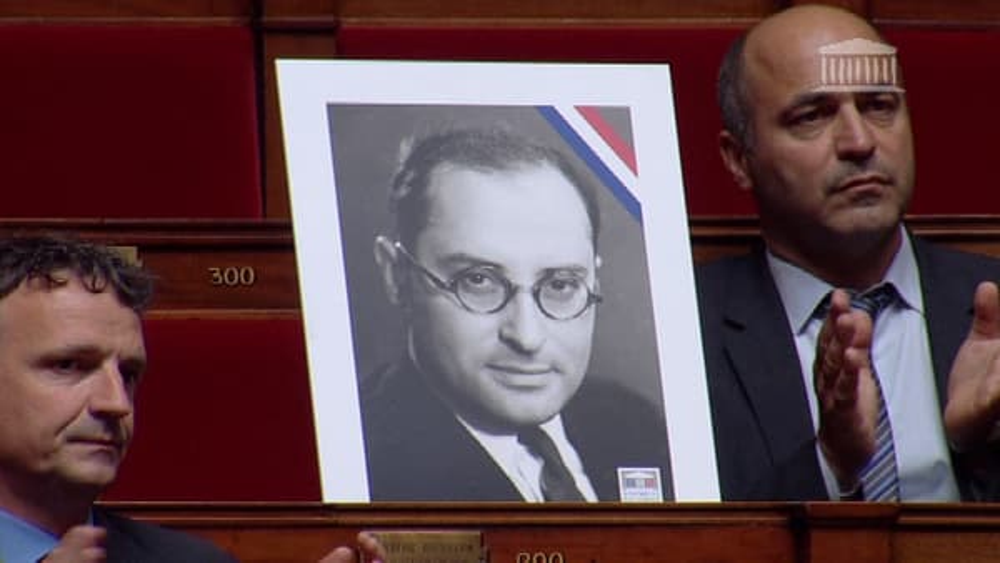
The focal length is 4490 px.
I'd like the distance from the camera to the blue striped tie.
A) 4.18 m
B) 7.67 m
A)
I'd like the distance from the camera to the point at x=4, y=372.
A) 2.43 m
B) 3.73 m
B)
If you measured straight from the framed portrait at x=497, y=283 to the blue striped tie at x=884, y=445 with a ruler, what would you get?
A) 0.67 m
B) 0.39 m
B)
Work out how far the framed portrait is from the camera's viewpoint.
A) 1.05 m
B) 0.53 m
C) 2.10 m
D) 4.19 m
D)
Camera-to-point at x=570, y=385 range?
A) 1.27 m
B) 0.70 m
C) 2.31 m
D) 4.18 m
D)
